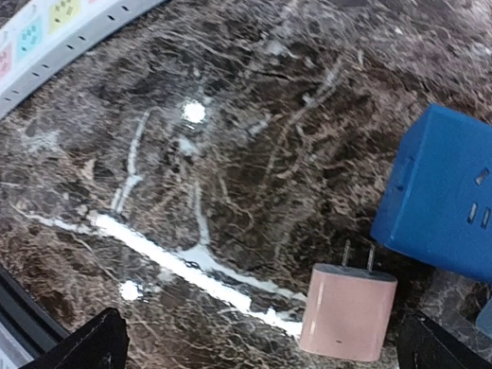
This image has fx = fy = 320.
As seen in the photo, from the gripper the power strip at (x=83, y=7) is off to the left.
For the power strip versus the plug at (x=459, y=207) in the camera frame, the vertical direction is up.
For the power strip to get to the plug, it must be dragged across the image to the right.
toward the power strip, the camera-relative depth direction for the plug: farther
